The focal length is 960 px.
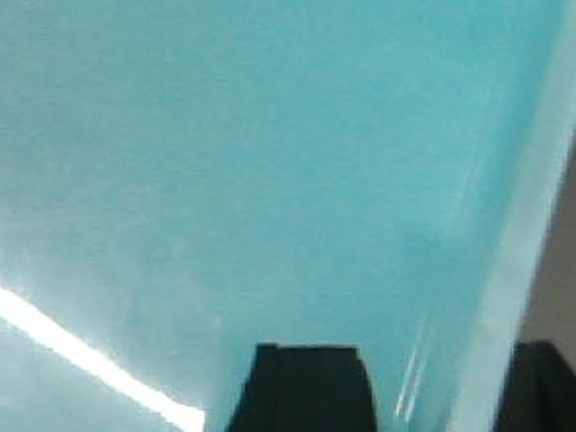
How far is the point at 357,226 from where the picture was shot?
0.17 metres

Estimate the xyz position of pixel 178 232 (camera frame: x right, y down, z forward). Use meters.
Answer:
(-0.020, 0.003, 0.179)

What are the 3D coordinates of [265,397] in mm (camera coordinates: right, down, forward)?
(-2, 18, 99)

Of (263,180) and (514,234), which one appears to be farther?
(263,180)

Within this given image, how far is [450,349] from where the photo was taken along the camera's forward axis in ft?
0.36

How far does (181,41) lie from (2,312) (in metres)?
0.06

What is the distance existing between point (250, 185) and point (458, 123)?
41 mm

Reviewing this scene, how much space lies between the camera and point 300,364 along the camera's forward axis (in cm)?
10.4

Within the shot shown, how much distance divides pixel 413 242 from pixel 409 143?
20 millimetres

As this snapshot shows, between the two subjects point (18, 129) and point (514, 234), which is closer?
point (514, 234)

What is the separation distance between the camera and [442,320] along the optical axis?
0.14 meters

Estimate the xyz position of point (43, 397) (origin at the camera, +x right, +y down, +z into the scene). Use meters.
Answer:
(-0.040, 0.030, 0.167)

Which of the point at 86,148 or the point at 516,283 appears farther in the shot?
the point at 86,148

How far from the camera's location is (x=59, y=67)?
19.4 cm

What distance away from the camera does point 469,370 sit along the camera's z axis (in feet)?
0.30

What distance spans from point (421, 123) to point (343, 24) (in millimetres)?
25

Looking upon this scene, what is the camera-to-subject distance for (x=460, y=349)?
9.9 centimetres

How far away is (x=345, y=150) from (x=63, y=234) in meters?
0.05

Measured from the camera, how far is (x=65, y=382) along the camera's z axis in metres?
0.17

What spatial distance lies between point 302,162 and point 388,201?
1.8 cm

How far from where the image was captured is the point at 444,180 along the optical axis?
177 millimetres
